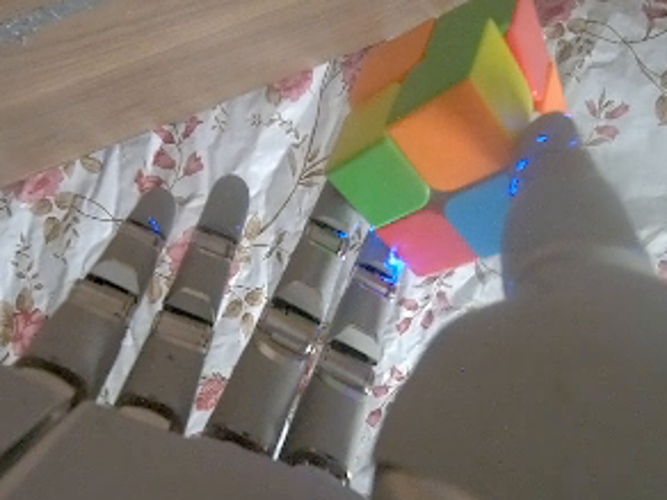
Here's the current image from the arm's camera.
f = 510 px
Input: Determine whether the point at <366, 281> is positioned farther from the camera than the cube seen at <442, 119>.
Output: yes
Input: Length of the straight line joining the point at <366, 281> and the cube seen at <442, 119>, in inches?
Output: 1.9 in
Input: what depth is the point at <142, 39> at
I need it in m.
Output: 0.348 m
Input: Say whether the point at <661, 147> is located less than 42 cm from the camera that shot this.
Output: no
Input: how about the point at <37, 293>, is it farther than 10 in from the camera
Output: yes
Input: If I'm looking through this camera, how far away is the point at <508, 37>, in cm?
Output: 13.7 cm
